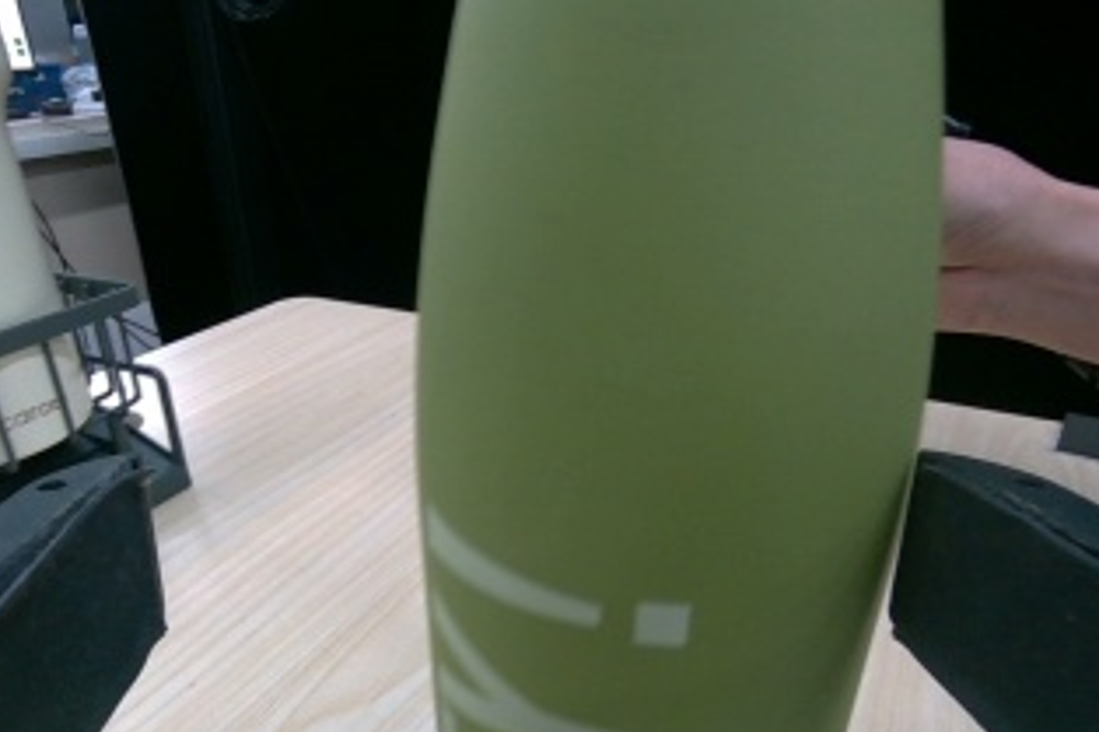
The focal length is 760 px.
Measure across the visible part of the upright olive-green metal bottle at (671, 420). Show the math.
True size ≈ 5.3 cm
Edge pixels: (418, 420), (918, 420)
Size in pixels = 918 - 418 = 500 px
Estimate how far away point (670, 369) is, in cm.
6.7
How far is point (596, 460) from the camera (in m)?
0.072
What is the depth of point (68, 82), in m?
1.746
